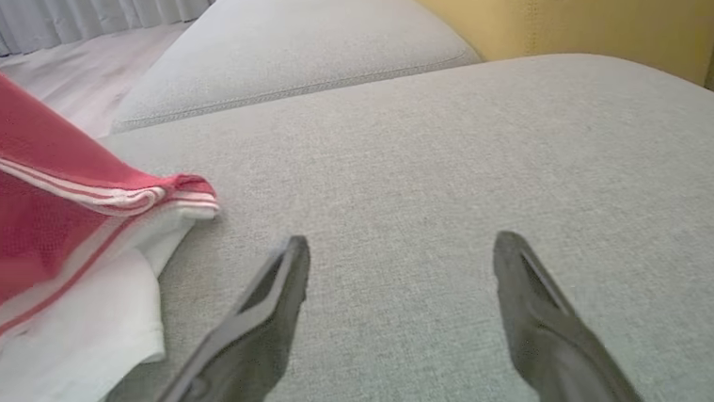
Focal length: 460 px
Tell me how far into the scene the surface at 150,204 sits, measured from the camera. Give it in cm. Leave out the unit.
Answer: 26.1
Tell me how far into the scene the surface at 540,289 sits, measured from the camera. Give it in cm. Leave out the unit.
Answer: 8.9
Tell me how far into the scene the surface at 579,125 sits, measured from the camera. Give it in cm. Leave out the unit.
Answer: 32.3
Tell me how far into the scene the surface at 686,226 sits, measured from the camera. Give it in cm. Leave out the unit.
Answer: 22.4
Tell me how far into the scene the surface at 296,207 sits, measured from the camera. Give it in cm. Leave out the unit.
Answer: 28.5
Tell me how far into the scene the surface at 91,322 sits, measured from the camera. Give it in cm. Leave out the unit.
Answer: 21.7
